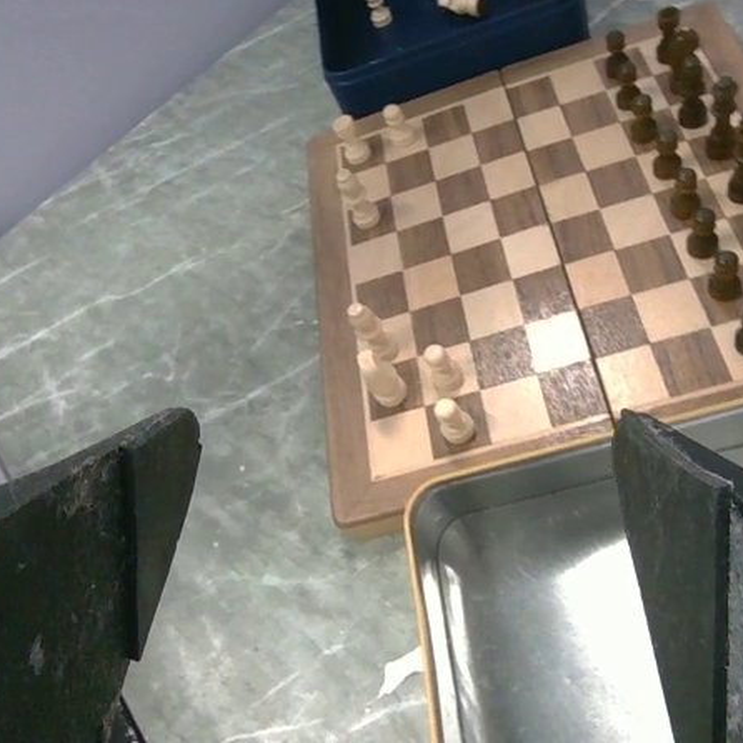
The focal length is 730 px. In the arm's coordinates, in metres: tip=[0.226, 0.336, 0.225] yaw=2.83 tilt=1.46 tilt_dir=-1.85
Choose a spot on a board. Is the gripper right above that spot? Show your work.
Board: pixel (523, 267)
Going straight down, the gripper lands at: (554, 639)
Offset right in the picture ~ 0.005 m (as if seen from straight overhead; perspective puts the point's pixel left of the landing spot)
Offset up in the picture ~ 0.187 m
Picture right, in the arm's axes = (cos(yaw), sin(yaw)) = (cos(2.83), sin(2.83)) = (-0.952, 0.307)
Picture up, in the arm's axes = (-sin(yaw), cos(yaw)) = (-0.307, -0.952)
Move = offset right * picture right + offset up * picture up = 0.005 * (-0.952, 0.307) + 0.187 * (-0.307, -0.952) = (-0.062, -0.176) m
Goal = tip + move = (0.226, 0.336) + (-0.062, -0.176) = (0.164, 0.160) m
Distance to move = sqrt((-0.062)**2 + (-0.176)**2) = 0.187 m
Lined up (within 0.02 m)? 0.187 >= 0.02, so no
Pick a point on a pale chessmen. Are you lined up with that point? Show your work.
Pale chessmen: pixel (455, 418)
Going straight down, the gripper lands at: (554, 639)
Offset right in the picture ~ -0.032 m
Offset up in the picture ~ 0.092 m
Picture right, in the arm's axes = (cos(yaw), sin(yaw)) = (cos(2.83), sin(2.83)) = (-0.952, 0.307)
Picture up, in the arm's axes = (-sin(yaw), cos(yaw)) = (-0.307, -0.952)
Move = offset right * picture right + offset up * picture up = -0.032 * (-0.952, 0.307) + 0.092 * (-0.307, -0.952) = (0.002, -0.097) m
Goal = tip + move = (0.226, 0.336) + (0.002, -0.097) = (0.228, 0.239) m
Distance to move = sqrt(0.002**2 + (-0.097)**2) = 0.097 m
Lined up (within 0.02 m)? 0.097 >= 0.02, so no
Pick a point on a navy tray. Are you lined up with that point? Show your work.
Navy tray: pixel (390, 64)
Going straight down, the gripper lands at: (554, 639)
Offset right in the picture ~ -0.068 m
Offset up in the picture ~ 0.351 m
Picture right, in the arm's axes = (cos(yaw), sin(yaw)) = (cos(2.83), sin(2.83)) = (-0.952, 0.307)
Picture up, in the arm's axes = (-sin(yaw), cos(yaw)) = (-0.307, -0.952)
Move = offset right * picture right + offset up * picture up = -0.068 * (-0.952, 0.307) + 0.351 * (-0.307, -0.952) = (-0.043, -0.355) m
Goal = tip + move = (0.226, 0.336) + (-0.043, -0.355) = (0.183, -0.019) m
Distance to move = sqrt((-0.043)**2 + (-0.355)**2) = 0.358 m
Lined up (within 0.02 m)? 0.358 >= 0.02, so no
